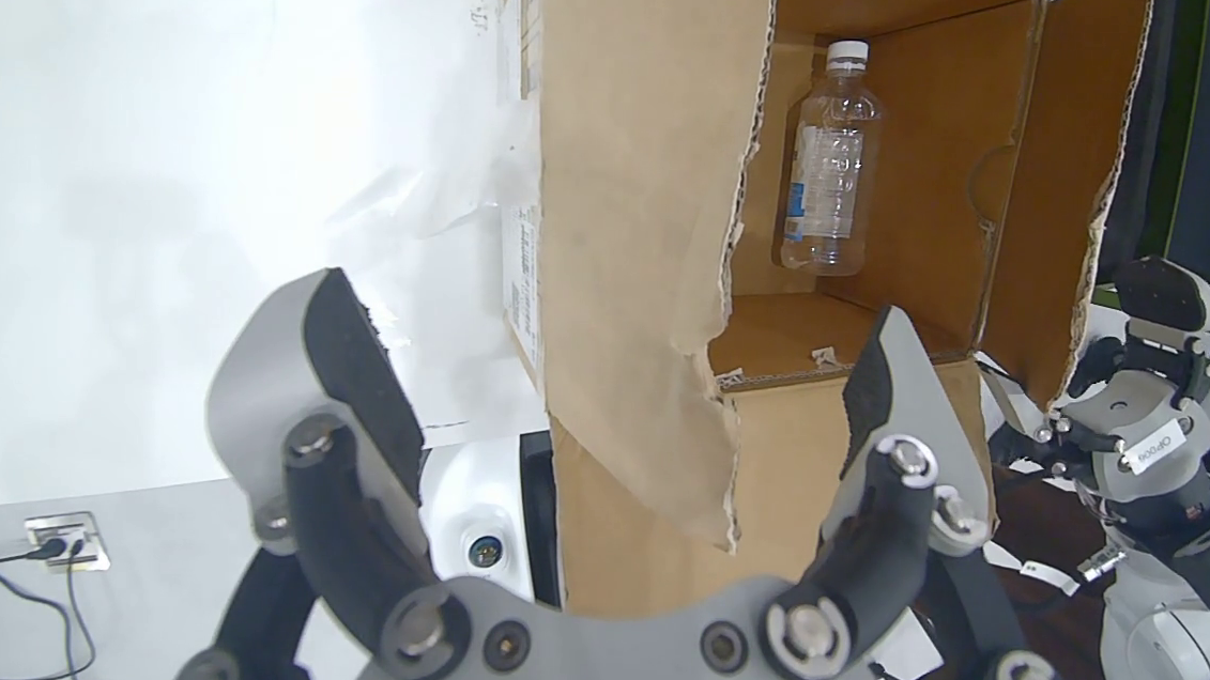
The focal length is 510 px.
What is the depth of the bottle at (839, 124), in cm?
33.8
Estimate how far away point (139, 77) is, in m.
0.28
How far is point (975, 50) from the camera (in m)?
0.30
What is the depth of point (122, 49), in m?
0.28
